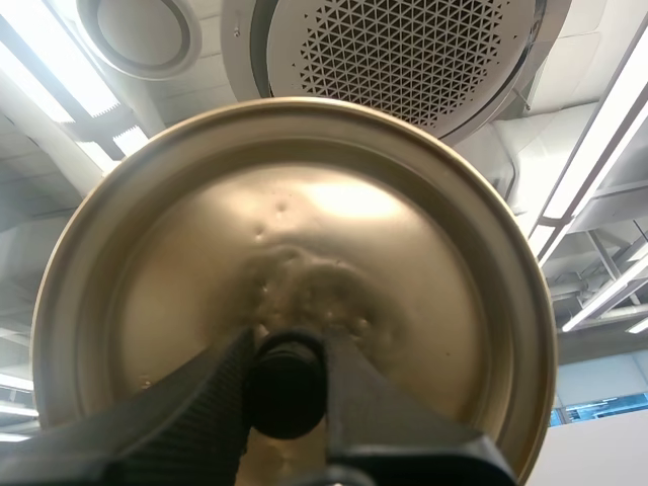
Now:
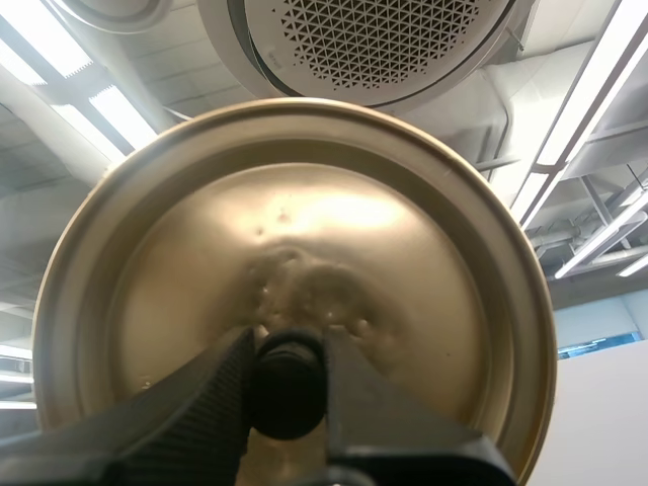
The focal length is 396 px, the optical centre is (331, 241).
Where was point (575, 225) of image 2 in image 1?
[582, 278]
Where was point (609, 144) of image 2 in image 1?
[614, 200]
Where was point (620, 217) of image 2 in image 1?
[628, 272]
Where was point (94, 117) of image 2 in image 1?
[116, 154]
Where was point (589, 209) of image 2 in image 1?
[597, 262]
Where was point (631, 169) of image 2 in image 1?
[637, 225]
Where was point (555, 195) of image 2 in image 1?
[562, 248]
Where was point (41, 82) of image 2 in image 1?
[69, 120]
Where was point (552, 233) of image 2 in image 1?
[559, 285]
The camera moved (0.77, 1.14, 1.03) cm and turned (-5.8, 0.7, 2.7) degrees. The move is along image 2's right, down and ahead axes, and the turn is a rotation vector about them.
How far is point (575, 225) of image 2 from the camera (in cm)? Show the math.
Match in image 1: (582, 278)
Lens distortion: small
With the camera's turn undone = (582, 278) rotated by (5.8, -0.7, -2.7) degrees = (575, 226)
Disparity in y = 226 − 225 = 1 px, too small to triangulate
Depth by eye ≈ 346.1 cm
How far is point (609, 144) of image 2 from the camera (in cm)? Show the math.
Match in image 1: (614, 200)
Lens distortion: small
With the camera's turn undone = (614, 200) rotated by (5.8, -0.7, -2.7) degrees = (608, 146)
Disparity in y = 146 − 144 = 2 px, too small to triangulate
Depth by eye ≈ 195.9 cm
